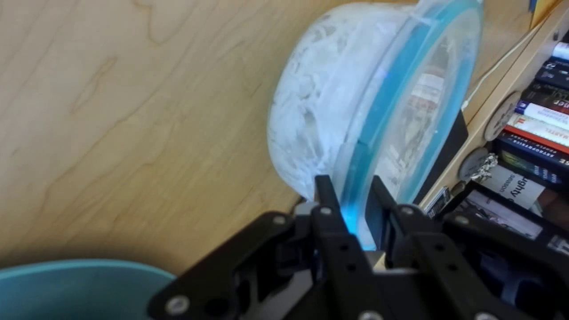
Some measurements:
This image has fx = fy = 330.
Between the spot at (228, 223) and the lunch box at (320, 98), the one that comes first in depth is the lunch box at (320, 98).
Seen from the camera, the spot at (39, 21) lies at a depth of 13.8 cm.
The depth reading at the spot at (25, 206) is 17.0 cm.
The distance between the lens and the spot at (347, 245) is 9.9 cm.
